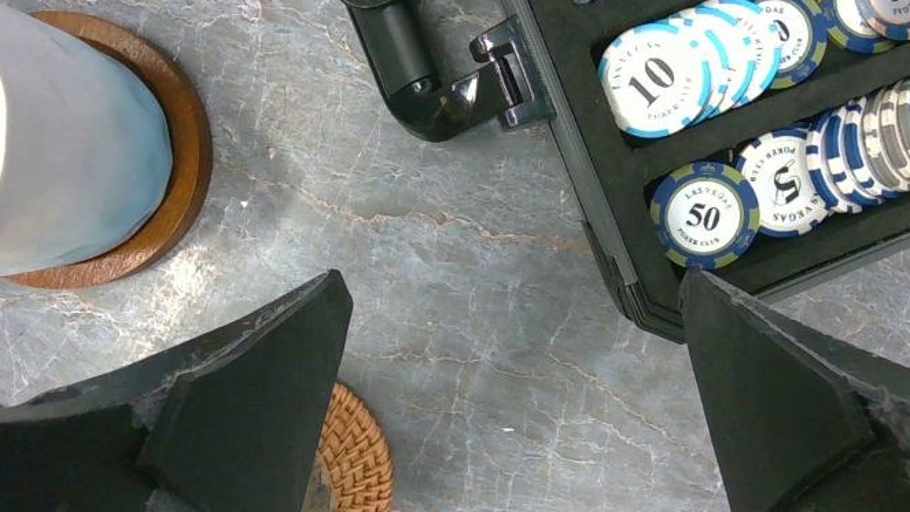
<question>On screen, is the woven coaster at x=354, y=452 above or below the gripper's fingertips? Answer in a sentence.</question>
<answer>In the photo, the woven coaster at x=354, y=452 is below the gripper's fingertips.</answer>
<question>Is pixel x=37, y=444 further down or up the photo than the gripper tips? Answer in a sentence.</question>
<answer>Pixel x=37, y=444 is further down in the photo.</answer>
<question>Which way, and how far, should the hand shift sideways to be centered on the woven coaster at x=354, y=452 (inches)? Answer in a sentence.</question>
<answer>I need to move sideways to line up with the woven coaster at x=354, y=452, and the move is 2.6 inches left.</answer>
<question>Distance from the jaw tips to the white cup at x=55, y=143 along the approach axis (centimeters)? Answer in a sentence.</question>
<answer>Counting only the direction the gripper points, the white cup at x=55, y=143 is ahead of the jaw tips by 3.7 centimeters.</answer>
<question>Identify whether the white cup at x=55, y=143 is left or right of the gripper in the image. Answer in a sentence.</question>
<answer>Relative to the end effector, the white cup at x=55, y=143 falls on the left.</answer>
